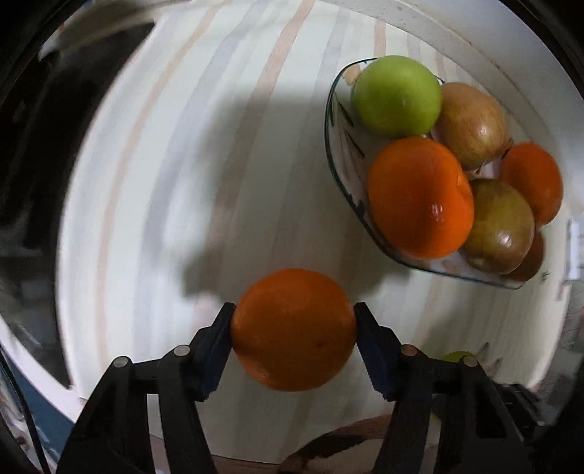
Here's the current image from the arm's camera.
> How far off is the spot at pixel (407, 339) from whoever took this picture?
roughly 5.8 in
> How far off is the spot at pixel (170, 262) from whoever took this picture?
roughly 4.9 in
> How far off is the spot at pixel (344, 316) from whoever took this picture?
roughly 3.8 in
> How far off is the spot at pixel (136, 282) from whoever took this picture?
roughly 4.7 in
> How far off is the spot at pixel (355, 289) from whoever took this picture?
roughly 5.5 in
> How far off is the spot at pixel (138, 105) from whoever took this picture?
roughly 4.5 in
